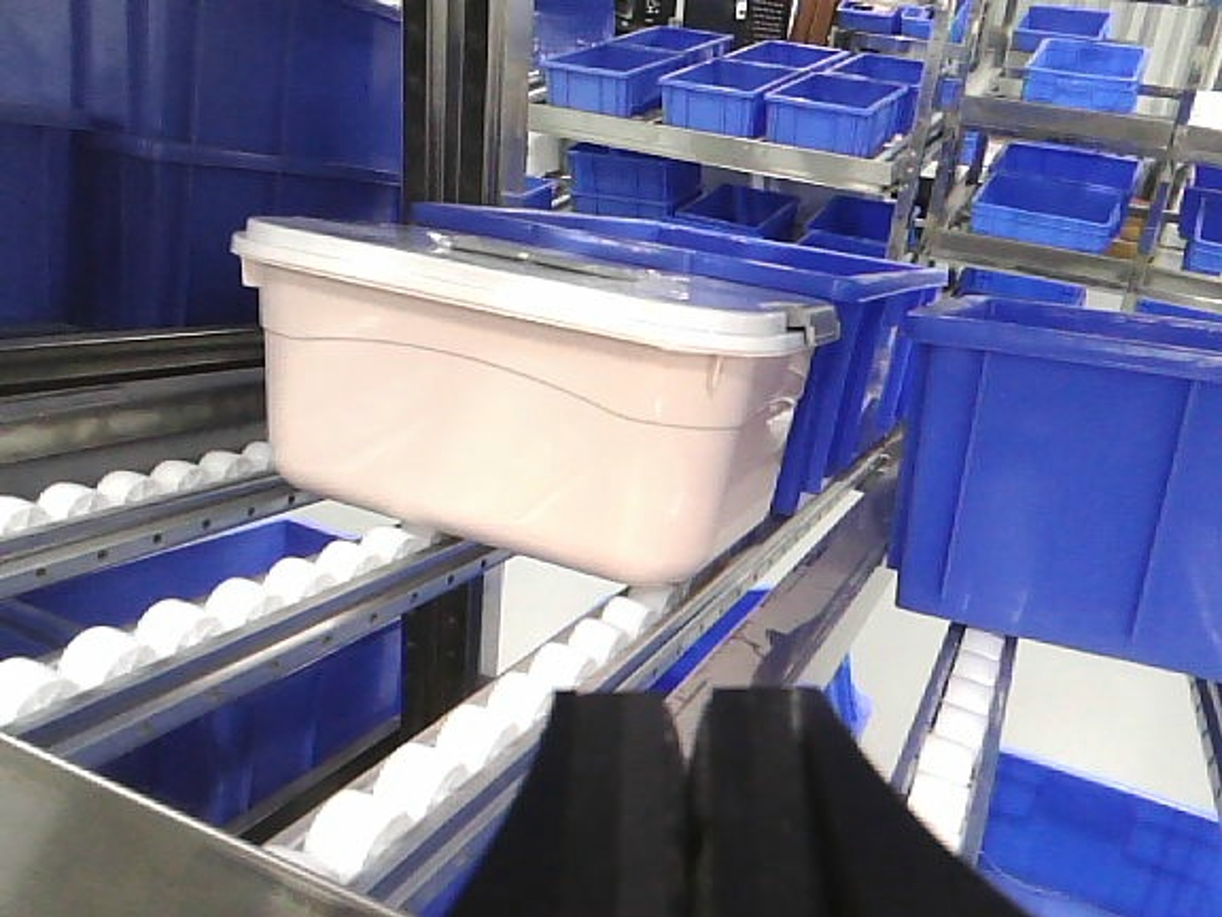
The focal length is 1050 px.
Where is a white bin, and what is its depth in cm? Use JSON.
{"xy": [548, 404], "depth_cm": 52.8}
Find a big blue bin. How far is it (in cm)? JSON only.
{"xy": [1129, 487], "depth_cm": 52.7}
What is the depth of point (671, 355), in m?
0.50
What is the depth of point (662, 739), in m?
0.10
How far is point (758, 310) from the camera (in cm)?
50.7
